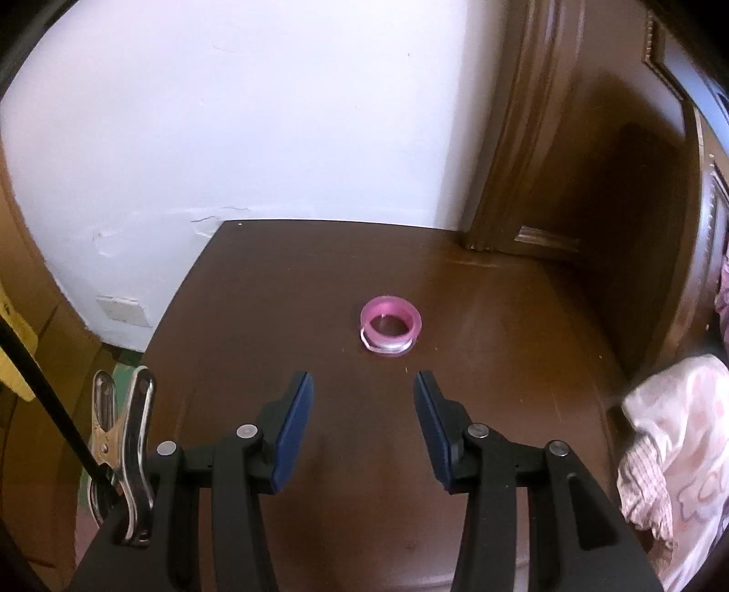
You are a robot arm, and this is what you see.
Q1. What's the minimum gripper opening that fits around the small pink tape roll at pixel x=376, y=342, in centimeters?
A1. About 4.3 centimeters, judging by the image.

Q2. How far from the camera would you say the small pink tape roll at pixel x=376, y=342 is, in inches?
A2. Maybe 7.7 inches.

